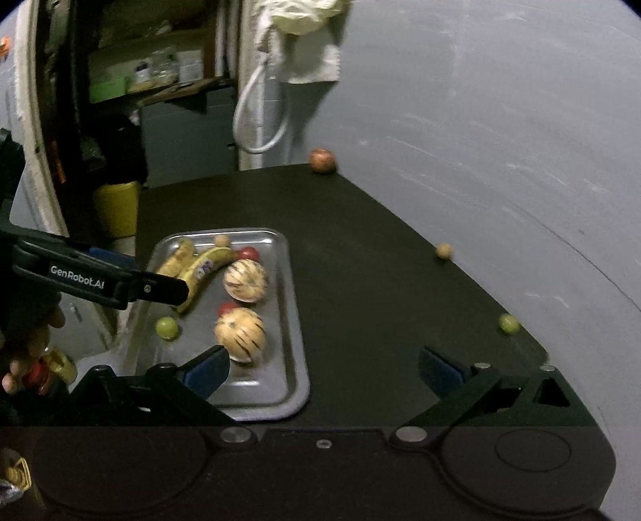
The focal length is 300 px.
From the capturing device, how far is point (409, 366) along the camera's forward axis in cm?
31.5

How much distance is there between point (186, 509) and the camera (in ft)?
0.106

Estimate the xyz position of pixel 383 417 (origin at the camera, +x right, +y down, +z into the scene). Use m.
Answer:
(0.057, 0.139, 0.267)

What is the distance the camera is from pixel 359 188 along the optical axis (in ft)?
2.146

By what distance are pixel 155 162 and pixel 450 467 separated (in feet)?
4.469

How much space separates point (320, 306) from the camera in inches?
14.69

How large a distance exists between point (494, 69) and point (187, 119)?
1.150 metres

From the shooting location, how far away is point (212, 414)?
63 mm

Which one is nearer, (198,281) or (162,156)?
(198,281)

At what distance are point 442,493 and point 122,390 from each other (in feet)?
0.271

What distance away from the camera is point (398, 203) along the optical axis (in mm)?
566

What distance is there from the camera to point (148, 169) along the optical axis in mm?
1062

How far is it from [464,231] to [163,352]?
1.509 feet

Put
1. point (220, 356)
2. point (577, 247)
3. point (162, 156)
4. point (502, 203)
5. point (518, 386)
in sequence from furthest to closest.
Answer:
point (162, 156) → point (502, 203) → point (577, 247) → point (220, 356) → point (518, 386)

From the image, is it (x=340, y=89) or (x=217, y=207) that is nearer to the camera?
(x=217, y=207)

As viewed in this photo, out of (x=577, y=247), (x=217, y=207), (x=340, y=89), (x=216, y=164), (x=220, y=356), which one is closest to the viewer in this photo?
(x=220, y=356)

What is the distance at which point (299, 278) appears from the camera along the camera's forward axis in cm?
40.9

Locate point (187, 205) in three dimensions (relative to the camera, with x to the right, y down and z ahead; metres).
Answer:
(-0.272, -0.139, 0.538)

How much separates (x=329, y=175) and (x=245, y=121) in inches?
15.67

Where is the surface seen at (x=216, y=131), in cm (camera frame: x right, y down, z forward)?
(-47.6, -62.9, 114.3)

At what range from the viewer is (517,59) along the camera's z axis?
257mm

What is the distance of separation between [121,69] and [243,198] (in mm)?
1862

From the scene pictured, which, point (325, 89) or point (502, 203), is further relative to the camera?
point (325, 89)
